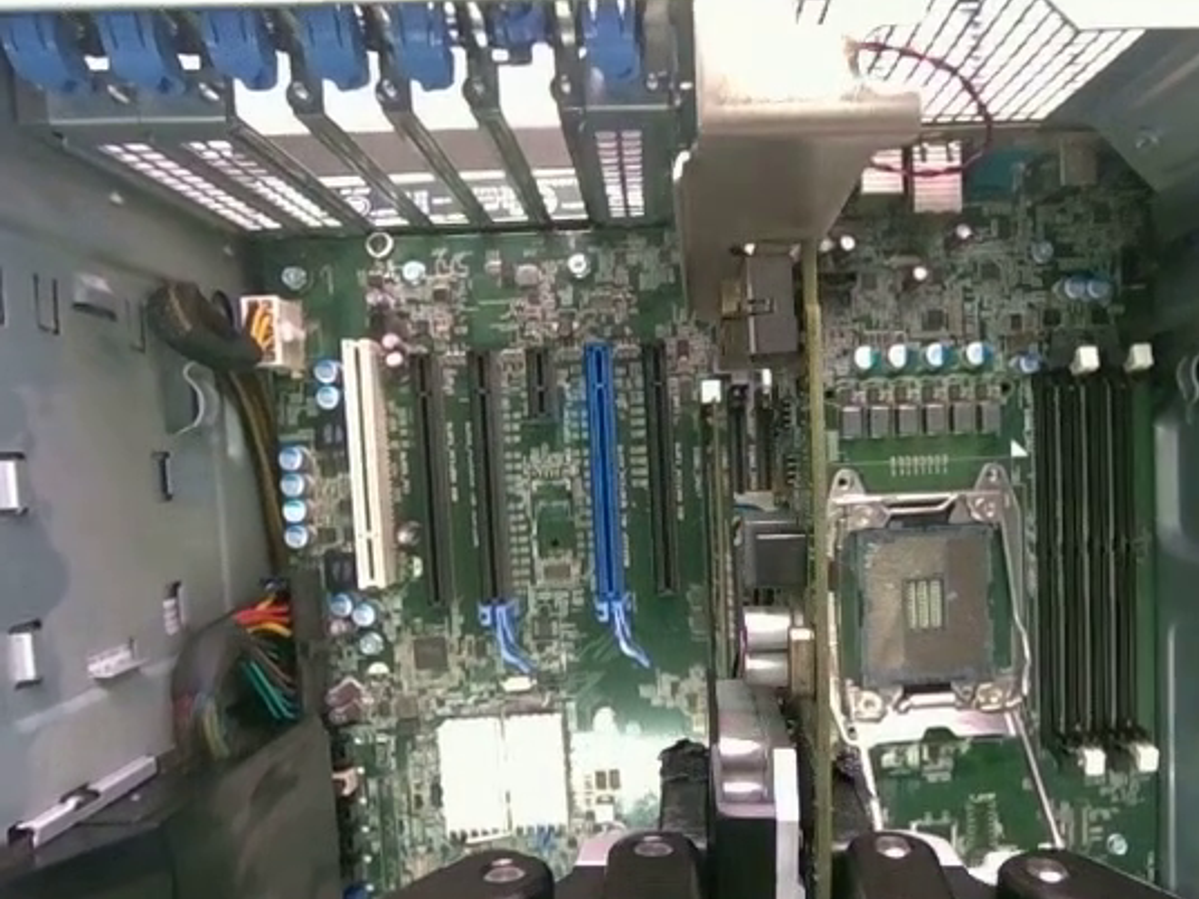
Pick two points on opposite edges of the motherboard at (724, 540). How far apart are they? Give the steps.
Physical size ≈ 31.5 cm
Endpoints: (292, 552), (1148, 530)
Apparent size = √((1148 - 292)² + (552 - 530)²) = 856 px
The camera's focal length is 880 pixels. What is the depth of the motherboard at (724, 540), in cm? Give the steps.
Distance from the camera = focal length · physical size / apparent size = 880 · 31.5 / 856 = 32.4 cm
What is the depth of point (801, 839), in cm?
11.8
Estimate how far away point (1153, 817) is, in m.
0.339
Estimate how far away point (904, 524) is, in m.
0.325
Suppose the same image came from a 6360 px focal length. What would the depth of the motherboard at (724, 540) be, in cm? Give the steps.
Distance from the camera = focal length · physical size / apparent size = 6360 · 31.5 / 856 = 234.0 cm
